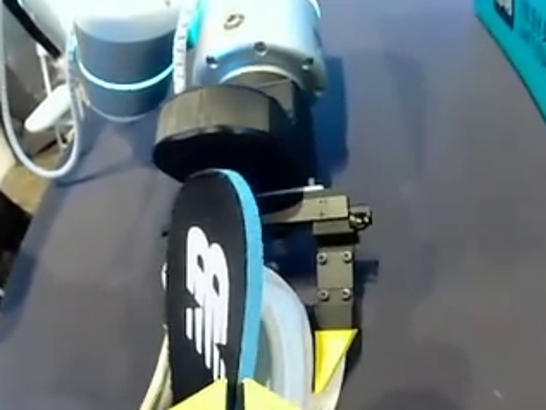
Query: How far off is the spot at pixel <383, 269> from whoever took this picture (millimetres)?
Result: I'd say 244 millimetres.
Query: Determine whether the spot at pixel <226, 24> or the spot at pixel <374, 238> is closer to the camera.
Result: The spot at pixel <226, 24> is the nearer one.
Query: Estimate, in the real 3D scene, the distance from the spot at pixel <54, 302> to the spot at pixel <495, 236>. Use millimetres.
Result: It's about 422 millimetres.
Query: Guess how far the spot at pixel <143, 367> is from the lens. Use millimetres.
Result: That's 256 millimetres.
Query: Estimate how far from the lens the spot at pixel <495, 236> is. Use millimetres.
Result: Somewhere near 226 millimetres.
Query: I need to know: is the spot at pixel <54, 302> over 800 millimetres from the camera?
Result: no
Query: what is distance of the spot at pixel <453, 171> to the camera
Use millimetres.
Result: The spot at pixel <453, 171> sits about 269 millimetres away.
